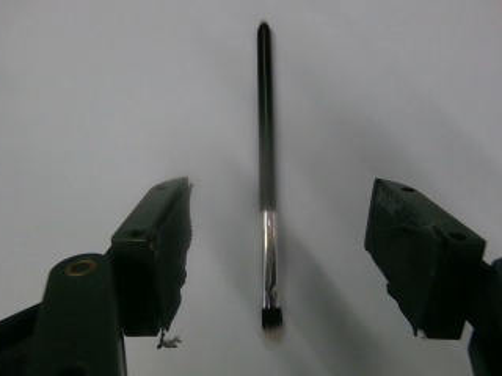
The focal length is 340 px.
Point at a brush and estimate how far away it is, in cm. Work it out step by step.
Location: (267, 155)
Edge pixels: (264, 22), (272, 329)
Size in pixels = √((272 − 264)² + (329 − 22)²) = 307 px
True size ≈ 15.2 cm
Depth = focal length × true size / size in pixels = 340 × 15.2 / 307 = 16.8 cm
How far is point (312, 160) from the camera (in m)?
0.162
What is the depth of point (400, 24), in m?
0.177
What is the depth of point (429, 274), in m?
0.073
